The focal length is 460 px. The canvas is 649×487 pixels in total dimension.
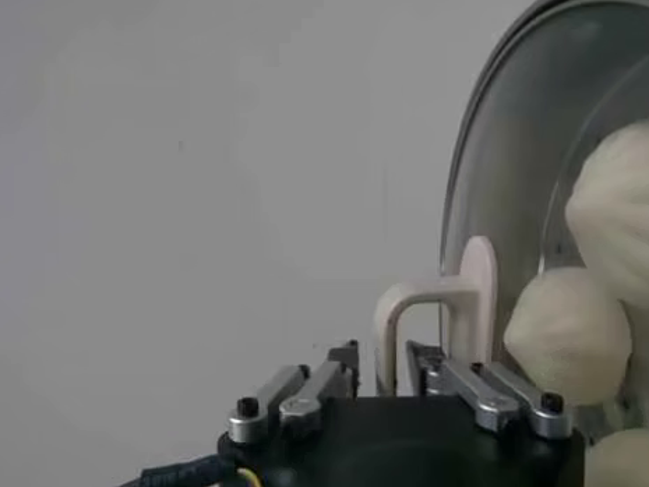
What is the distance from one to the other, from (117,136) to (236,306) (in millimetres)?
216

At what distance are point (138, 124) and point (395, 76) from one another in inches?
10.67

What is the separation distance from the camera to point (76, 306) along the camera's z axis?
0.517 meters

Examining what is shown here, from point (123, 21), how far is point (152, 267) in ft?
0.824

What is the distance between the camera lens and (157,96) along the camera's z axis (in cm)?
48.6

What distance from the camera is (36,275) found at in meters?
0.513

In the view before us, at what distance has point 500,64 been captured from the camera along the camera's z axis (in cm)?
22.0

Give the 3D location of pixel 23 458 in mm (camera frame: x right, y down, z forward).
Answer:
(-341, 244, 542)

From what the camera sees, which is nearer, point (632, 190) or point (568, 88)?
point (632, 190)

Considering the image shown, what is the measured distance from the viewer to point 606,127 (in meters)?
0.230

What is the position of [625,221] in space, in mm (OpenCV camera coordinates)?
(113, -8, 163)

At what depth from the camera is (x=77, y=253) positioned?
1.671 feet

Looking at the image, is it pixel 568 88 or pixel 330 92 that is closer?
pixel 568 88

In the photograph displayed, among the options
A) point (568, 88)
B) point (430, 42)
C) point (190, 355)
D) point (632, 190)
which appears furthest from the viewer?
point (190, 355)

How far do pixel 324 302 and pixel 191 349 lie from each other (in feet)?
0.515

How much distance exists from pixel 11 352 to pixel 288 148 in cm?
37.6

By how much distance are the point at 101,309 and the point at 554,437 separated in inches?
19.27

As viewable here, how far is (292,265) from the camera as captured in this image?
0.509m

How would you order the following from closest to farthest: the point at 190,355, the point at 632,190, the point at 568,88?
the point at 632,190 < the point at 568,88 < the point at 190,355

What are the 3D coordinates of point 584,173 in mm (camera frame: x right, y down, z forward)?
(110, -29, 187)

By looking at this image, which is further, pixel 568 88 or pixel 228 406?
pixel 228 406

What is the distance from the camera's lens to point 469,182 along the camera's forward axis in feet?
0.907

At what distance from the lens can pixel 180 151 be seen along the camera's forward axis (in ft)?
1.618
